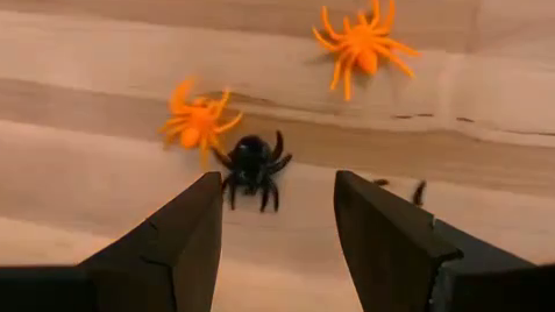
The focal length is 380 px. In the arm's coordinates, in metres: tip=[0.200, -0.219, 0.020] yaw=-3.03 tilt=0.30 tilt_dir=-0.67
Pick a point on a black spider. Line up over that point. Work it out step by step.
Black spider: at (253, 162)
Going straight down, the gripper lands at: (293, 163)
Gap right in the image: about -0.014 m
Gap up in the image: about 0.000 m
Image right, in the arm's axes = (cos(yaw), sin(yaw)) = (cos(-3.03), sin(-3.03)) = (-0.994, -0.111)
Image up, in the arm's axes = (-sin(yaw), cos(yaw)) = (0.111, -0.994)
Move = gap right * image right + gap up * image up = -0.014 * (-0.994, -0.111) + 0.000 * (0.111, -0.994) = (0.014, 0.002) m
New position = tip + move = (0.200, -0.219) + (0.014, 0.002) = (0.214, -0.217) m
Distance to move = sqrt(0.014^2 + 0.002^2) = 0.014 m
Already lined up (within 0.02 m)? 0.014 < 0.02, so yes
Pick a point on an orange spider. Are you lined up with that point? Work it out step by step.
Orange spider: at (192, 122)
Going straight down, the gripper lands at: (293, 163)
Gap right in the image: about -0.036 m
Gap up in the image: about 0.014 m
Image right, in the arm's axes = (cos(yaw), sin(yaw)) = (cos(-3.03), sin(-3.03)) = (-0.994, -0.111)
Image up, in the arm's axes = (-sin(yaw), cos(yaw)) = (0.111, -0.994)
Move = gap right * image right + gap up * image up = -0.036 * (-0.994, -0.111) + 0.014 * (0.111, -0.994) = (0.037, -0.010) m
New position = tip + move = (0.200, -0.219) + (0.037, -0.010) = (0.237, -0.229) m
Distance to move = sqrt(0.037^2 + (-0.010)^2) = 0.038 m
Lined up (within 0.02 m)? 0.038 >= 0.02, so no
